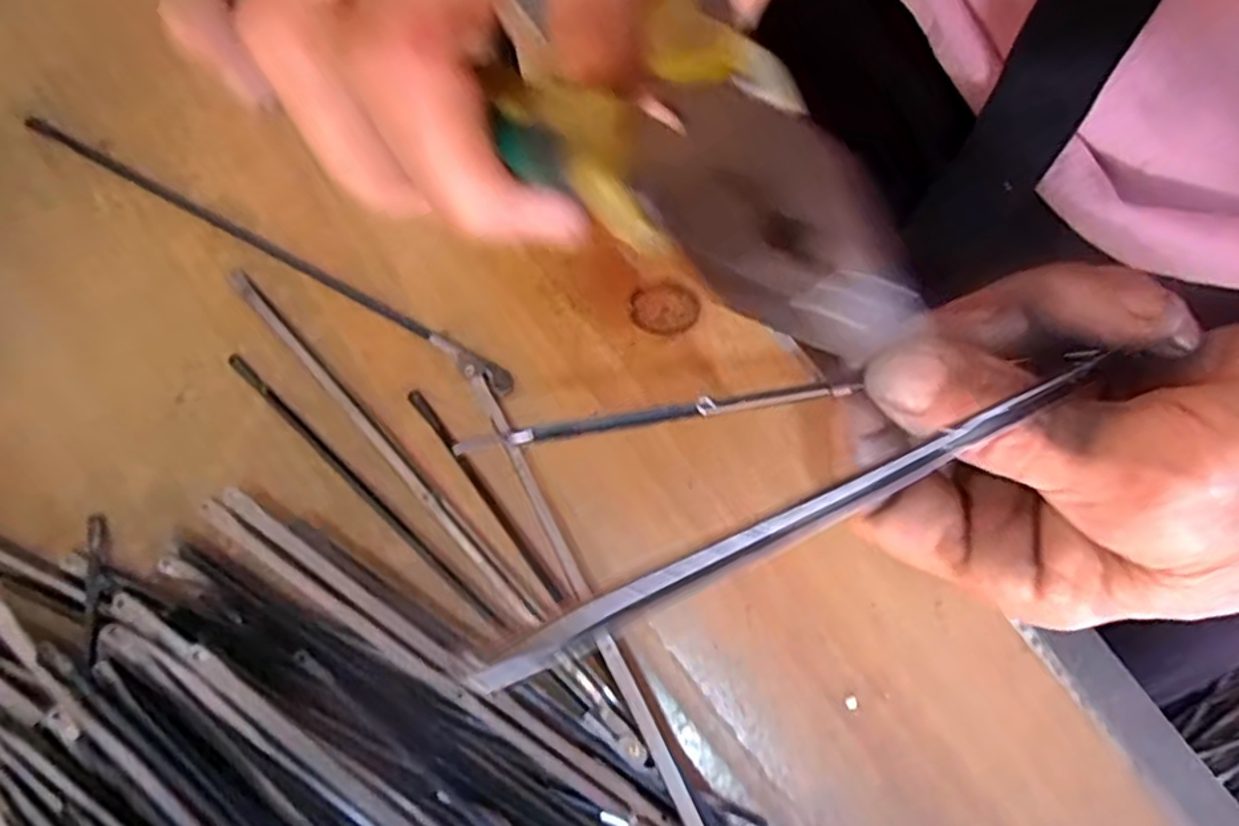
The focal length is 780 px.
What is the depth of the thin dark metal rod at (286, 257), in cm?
23.7
